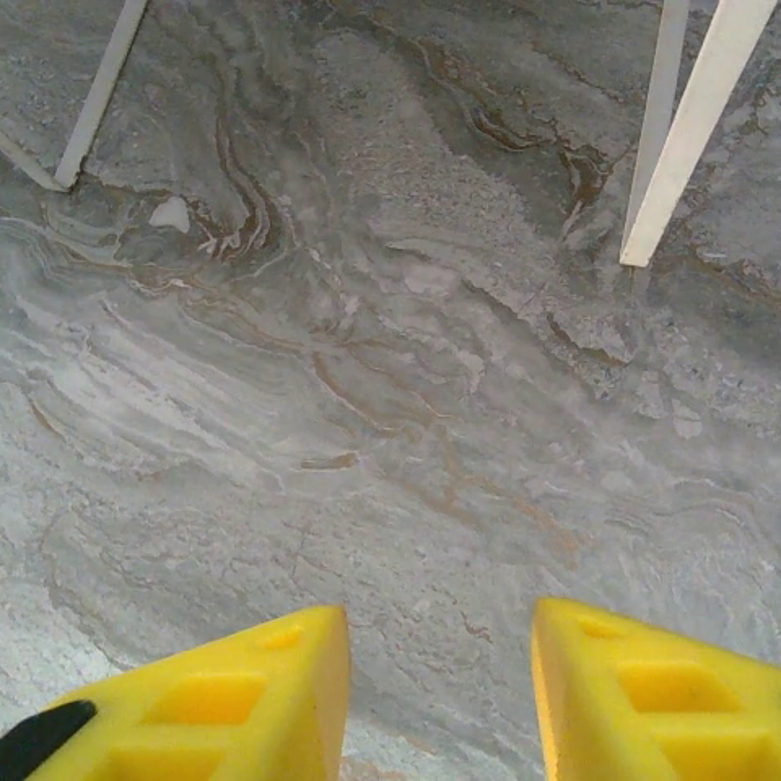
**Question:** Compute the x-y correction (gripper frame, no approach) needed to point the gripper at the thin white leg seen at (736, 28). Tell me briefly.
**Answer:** Just 7.1 cm right and 8.6 cm up.

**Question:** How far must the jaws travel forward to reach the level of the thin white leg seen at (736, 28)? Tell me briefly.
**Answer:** Around 10.2 cm forward.

